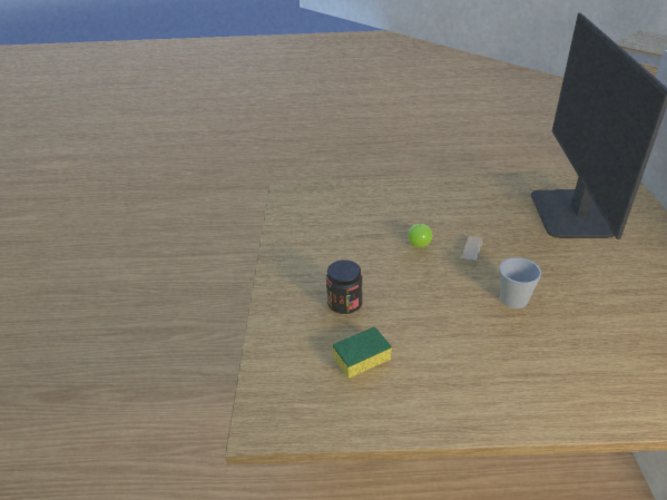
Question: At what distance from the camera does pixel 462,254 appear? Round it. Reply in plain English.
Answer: About 1.3 meters.

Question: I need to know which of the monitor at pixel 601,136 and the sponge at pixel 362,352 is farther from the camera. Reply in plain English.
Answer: That's the monitor.

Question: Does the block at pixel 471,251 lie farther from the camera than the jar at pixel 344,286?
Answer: yes

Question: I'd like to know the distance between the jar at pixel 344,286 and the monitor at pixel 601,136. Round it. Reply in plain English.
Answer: It comes to 0.7 meters.

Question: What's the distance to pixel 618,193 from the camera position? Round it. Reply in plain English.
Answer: It's roughly 1.2 meters from the lens.

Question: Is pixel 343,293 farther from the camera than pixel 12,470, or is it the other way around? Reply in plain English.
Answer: Pixel 12,470.

